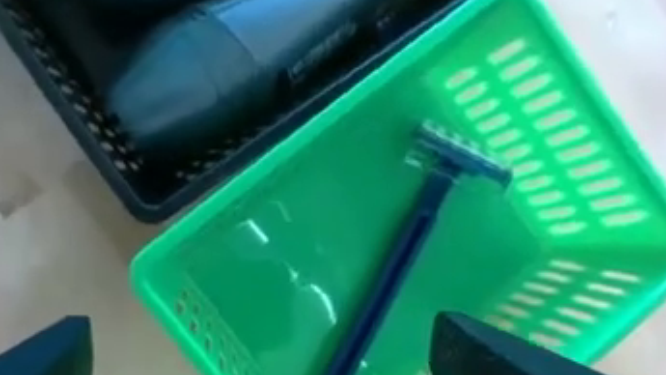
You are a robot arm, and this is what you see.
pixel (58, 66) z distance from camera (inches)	7.6
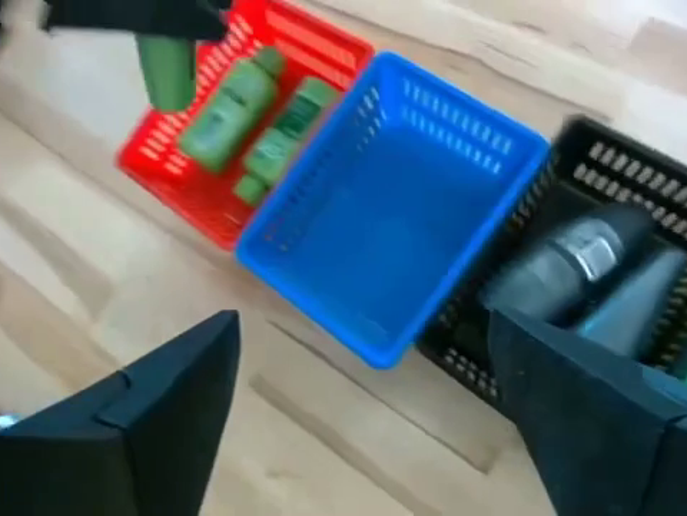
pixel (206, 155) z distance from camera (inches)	12.7
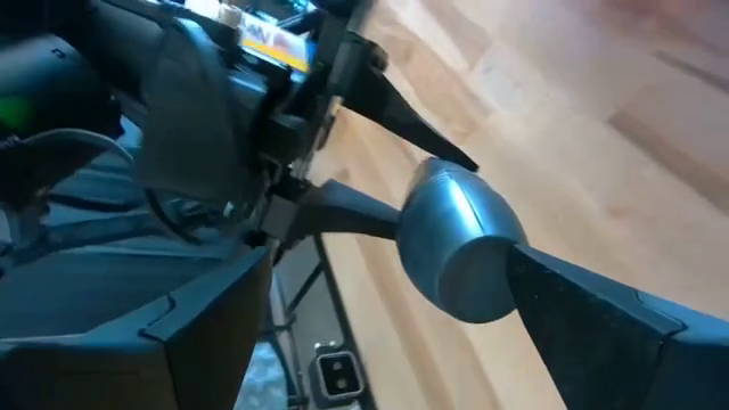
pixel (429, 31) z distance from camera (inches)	15.5
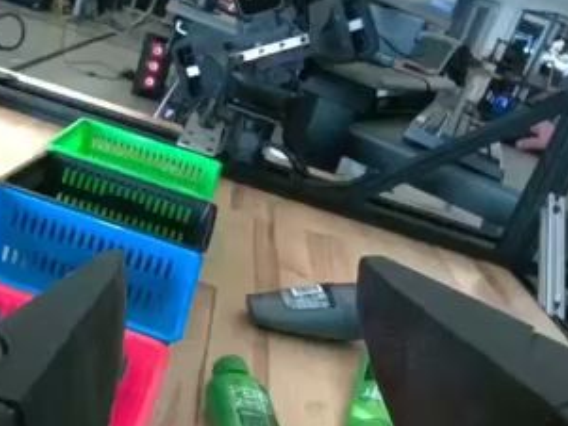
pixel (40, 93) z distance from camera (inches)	31.3
